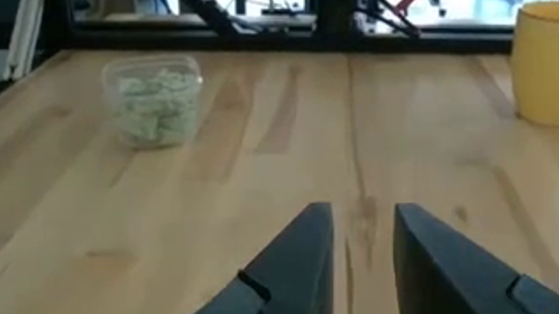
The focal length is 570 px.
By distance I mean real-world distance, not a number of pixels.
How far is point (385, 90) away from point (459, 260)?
545 mm.

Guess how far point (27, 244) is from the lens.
385 mm.

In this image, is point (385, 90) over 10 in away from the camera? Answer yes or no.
Yes.

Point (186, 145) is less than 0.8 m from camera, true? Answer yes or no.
Yes.

